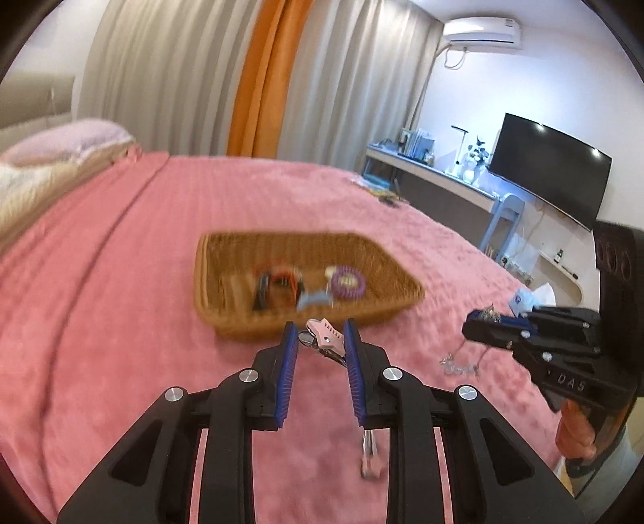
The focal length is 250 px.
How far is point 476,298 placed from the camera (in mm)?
455

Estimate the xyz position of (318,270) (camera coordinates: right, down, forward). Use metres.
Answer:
(-0.007, 0.006, 0.407)

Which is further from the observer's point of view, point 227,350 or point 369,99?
point 369,99

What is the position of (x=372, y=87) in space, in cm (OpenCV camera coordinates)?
(46.2, -165.1, 180.7)

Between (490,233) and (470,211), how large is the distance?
0.457m

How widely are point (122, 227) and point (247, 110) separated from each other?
5.324 feet

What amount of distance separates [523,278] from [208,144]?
2.538 metres

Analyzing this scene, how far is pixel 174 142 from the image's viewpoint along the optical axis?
1.447m

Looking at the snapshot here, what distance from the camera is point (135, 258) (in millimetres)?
323

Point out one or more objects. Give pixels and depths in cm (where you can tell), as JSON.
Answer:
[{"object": "monitor", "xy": [551, 169]}, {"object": "tissue pack", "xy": [531, 298], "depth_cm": 41.0}, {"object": "chain", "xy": [459, 364]}, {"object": "pink hair clip", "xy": [325, 336], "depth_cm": 12.5}, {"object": "pink bedspread", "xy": [120, 322], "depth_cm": 21.8}, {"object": "wicker basket", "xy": [226, 282], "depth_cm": 33.1}]

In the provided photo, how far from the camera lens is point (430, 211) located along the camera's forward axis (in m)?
2.021

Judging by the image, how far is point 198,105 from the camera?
1.370 m

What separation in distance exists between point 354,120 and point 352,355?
7.574 ft

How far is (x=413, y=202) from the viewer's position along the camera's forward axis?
2.209 metres

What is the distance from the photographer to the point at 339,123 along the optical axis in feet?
6.259

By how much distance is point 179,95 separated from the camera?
1.257 meters

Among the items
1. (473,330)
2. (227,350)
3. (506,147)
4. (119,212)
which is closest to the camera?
(473,330)

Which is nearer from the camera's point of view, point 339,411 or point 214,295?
point 339,411
